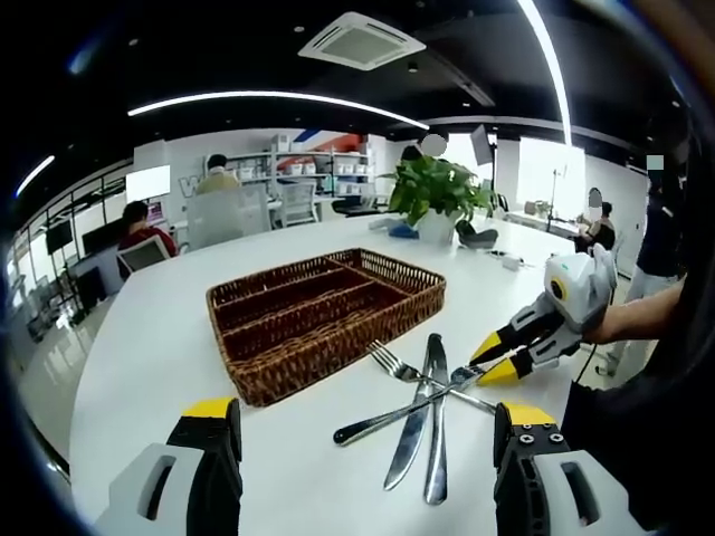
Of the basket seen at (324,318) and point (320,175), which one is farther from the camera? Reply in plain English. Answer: Comparing point (320,175) with the basket seen at (324,318), the object at greater depth is point (320,175).
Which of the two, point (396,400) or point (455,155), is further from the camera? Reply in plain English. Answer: Seen from the camera, of point (396,400) and point (455,155) the further one is point (455,155).
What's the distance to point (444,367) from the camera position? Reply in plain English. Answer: Looking through the camera, point (444,367) is about 0.268 m away.
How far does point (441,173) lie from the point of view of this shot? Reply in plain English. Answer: The camera sees point (441,173) at a depth of 0.664 m.
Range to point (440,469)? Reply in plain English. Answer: In this image, the depth of point (440,469) is roughly 0.154 m.
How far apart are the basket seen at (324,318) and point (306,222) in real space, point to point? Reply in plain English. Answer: Between the basket seen at (324,318) and point (306,222), the distance is 2.724 m.
